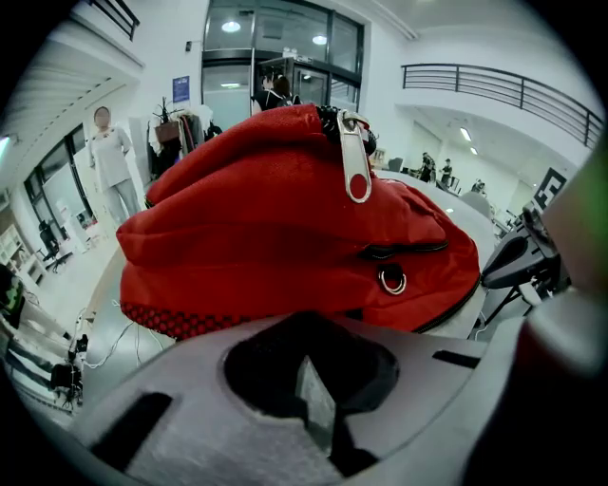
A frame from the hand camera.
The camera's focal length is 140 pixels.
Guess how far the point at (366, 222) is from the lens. The camera is 10.1 centimeters from the point at (366, 222).
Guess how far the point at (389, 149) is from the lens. The camera is 342.3 centimeters from the point at (389, 149).
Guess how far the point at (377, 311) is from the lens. The camera is 10.9 centimeters from the point at (377, 311).
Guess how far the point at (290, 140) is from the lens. The camera is 9.2 centimeters from the point at (290, 140).
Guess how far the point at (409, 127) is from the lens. The camera is 315.2 centimeters from the point at (409, 127).
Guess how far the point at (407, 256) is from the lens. The camera is 13.3 centimeters from the point at (407, 256).
